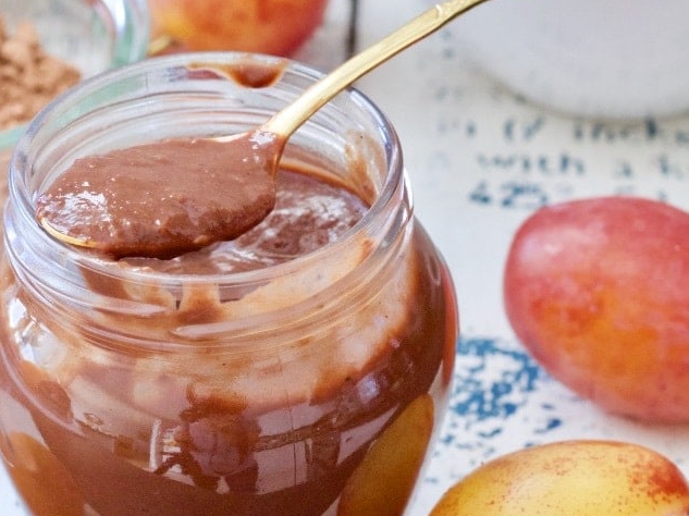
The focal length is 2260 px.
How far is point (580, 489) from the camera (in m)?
0.321
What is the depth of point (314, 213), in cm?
33.2
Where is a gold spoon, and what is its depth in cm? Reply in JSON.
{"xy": [249, 160], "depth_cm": 32.3}
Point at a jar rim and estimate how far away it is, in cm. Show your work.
Location: (154, 88)
Endpoints: (9, 176), (395, 137)
Apparent size = √((395 − 9)² + (176 − 137)²) = 388 px
Actual size ≈ 5.6 cm
Distance = focal length × actual size / apparent size = 2260 × 5.6 / 388 = 32.6 cm
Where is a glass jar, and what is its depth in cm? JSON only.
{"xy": [217, 380], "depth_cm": 30.4}
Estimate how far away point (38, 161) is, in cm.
32.9
